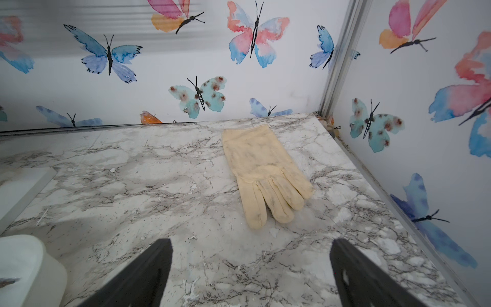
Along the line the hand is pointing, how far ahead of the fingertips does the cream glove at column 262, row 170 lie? 22.6 centimetres
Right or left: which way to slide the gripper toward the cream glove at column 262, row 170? Right
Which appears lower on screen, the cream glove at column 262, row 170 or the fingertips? The fingertips
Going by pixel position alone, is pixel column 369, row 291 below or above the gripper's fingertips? Below
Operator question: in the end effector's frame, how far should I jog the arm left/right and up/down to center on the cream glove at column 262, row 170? 2.9 centimetres to the right, 9.2 centimetres down
